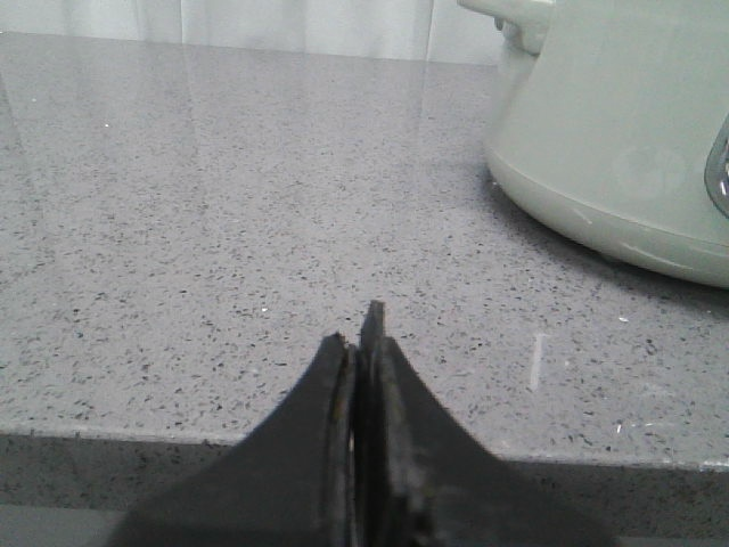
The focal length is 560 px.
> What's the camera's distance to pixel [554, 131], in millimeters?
It's about 274 mm away.
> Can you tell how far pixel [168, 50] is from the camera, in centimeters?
I'd estimate 70.4 cm.
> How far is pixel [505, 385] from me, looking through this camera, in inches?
Roughly 8.3 in from the viewpoint.
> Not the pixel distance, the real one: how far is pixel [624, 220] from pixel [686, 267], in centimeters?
It comes to 3.4 cm.
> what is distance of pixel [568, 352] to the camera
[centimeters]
22.8 cm from the camera.
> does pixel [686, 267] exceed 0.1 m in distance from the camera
Yes
